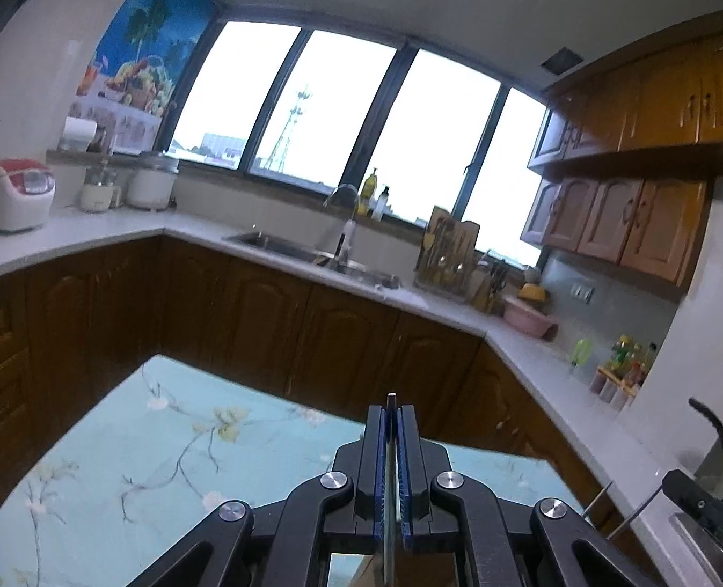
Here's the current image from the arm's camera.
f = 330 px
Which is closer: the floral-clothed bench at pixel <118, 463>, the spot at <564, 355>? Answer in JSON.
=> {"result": "floral-clothed bench at pixel <118, 463>"}
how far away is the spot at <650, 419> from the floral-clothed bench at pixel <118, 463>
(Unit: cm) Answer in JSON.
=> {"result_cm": 122.0}
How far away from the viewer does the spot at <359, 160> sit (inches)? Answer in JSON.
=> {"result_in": 75.7}
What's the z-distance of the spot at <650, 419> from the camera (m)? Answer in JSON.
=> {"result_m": 0.675}
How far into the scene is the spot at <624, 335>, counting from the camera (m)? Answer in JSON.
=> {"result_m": 1.199}
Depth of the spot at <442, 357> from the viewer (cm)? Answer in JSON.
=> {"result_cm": 134.6}
